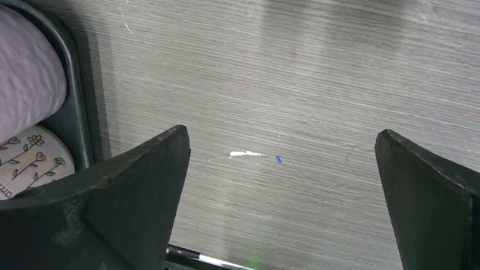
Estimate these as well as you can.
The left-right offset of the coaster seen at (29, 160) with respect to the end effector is 20.8 centimetres to the left.
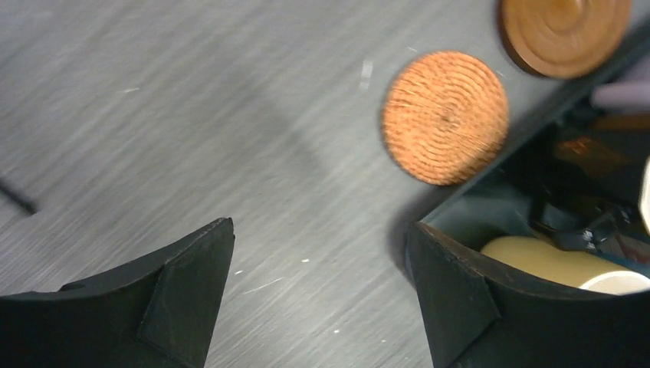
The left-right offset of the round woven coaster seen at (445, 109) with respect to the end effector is 10.1 centimetres to the right.
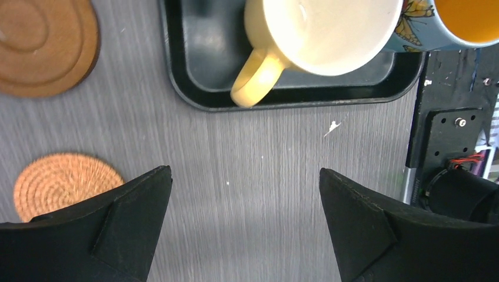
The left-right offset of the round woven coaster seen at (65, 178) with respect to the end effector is 16.4 centimetres to the left.
